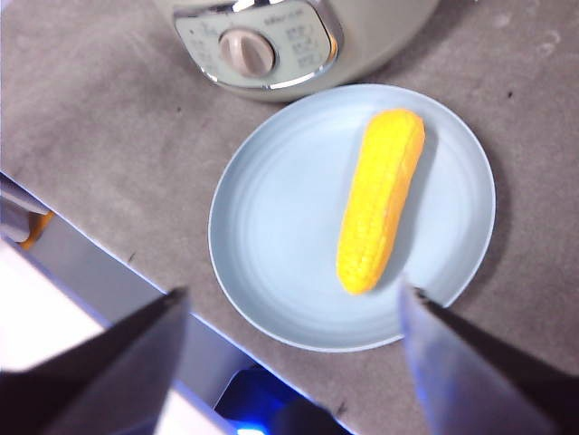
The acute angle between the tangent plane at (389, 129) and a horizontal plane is 2°.
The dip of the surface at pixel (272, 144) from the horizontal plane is 43°.
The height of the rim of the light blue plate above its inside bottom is 0.8 inches.
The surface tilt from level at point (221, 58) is 81°.
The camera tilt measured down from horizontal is 58°.
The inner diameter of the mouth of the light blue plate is 7.5 inches.
